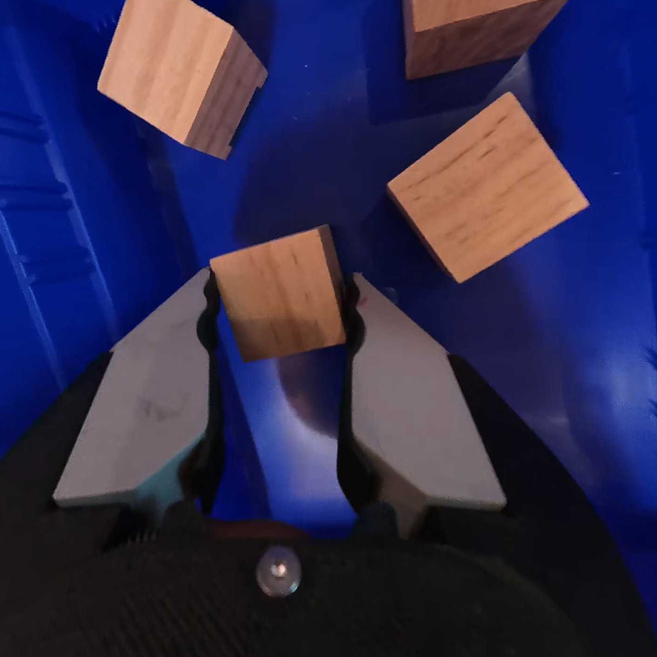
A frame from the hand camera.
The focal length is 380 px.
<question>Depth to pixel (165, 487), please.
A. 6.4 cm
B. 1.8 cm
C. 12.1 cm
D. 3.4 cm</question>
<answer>A. 6.4 cm</answer>
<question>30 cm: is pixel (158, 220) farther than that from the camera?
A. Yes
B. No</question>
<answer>B. No</answer>
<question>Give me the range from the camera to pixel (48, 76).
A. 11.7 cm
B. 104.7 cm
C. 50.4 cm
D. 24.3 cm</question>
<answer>A. 11.7 cm</answer>
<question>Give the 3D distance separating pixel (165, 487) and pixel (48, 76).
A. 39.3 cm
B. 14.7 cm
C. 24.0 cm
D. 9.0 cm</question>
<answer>B. 14.7 cm</answer>
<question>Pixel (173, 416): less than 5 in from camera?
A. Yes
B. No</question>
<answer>A. Yes</answer>
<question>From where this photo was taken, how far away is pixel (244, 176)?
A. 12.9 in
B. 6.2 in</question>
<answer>B. 6.2 in</answer>
